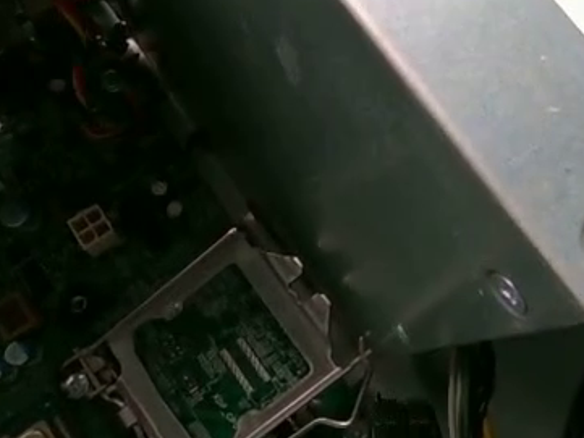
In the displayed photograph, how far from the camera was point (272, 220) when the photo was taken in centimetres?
19.0

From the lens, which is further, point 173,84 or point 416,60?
point 173,84

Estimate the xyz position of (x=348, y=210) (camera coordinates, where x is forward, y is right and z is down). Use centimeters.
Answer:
(10.8, 1.0, -0.1)

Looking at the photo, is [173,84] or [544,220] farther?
[173,84]

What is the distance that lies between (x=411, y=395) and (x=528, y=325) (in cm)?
13.5

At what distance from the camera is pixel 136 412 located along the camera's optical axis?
0.178 m

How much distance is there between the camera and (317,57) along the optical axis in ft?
0.251

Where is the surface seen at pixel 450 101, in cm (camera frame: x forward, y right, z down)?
(5.9, 1.5, -1.1)

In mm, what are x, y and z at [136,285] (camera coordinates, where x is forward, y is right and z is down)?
(192, -44, 19)

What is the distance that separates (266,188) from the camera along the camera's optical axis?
6.68 inches

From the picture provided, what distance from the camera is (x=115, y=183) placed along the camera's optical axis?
0.199 meters

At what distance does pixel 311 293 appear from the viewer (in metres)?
0.177

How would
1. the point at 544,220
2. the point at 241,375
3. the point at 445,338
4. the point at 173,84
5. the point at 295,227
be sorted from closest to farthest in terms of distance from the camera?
the point at 544,220, the point at 445,338, the point at 295,227, the point at 241,375, the point at 173,84

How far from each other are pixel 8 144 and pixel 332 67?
0.155 metres

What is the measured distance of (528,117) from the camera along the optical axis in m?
0.058

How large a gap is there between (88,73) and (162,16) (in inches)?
2.14

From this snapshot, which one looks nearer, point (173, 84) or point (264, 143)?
point (264, 143)

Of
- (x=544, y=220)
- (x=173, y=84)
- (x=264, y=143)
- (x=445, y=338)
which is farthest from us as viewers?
(x=173, y=84)

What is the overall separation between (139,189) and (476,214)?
0.491 feet

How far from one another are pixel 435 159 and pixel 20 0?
15.9cm

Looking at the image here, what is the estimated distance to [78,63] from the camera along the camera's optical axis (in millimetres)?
198

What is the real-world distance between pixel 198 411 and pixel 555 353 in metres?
0.111

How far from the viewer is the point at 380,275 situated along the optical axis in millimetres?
114
